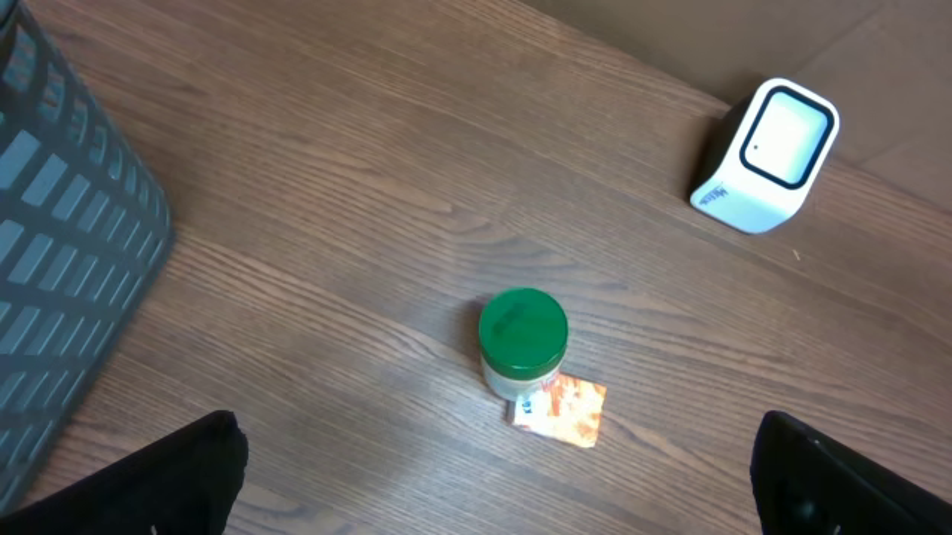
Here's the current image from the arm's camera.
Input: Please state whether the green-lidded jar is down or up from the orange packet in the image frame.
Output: up
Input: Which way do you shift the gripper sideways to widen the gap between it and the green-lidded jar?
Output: left
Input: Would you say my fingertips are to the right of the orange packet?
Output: no
